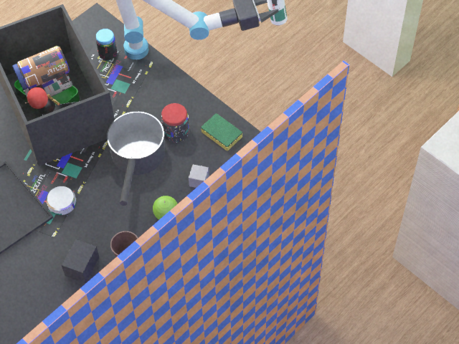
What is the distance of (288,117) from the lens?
2518 millimetres

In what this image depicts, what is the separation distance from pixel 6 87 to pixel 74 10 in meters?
1.652

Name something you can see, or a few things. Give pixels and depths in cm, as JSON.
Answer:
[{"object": "can", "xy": [61, 200], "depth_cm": 303.4}]

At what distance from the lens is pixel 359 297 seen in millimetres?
3918

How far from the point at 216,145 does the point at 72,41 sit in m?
0.577

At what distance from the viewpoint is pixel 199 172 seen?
3.064 metres

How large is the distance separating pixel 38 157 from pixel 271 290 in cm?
84.5

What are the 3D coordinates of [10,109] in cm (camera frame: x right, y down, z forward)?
(-69.2, -19.8, 325.7)

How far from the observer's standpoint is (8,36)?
10.457ft

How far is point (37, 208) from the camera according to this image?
120.36 inches

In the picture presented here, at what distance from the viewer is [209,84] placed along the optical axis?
4.462 meters

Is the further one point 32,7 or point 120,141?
point 32,7

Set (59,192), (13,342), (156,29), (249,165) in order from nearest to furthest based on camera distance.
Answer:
(249,165) < (13,342) < (59,192) < (156,29)

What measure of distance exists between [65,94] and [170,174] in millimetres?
454

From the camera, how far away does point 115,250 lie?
9.637ft

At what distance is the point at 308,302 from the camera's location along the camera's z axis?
3.716 meters

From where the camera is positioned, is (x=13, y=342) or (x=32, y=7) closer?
(x=13, y=342)

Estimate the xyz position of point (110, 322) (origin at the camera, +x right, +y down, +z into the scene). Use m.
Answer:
(-0.286, 0.362, 2.472)
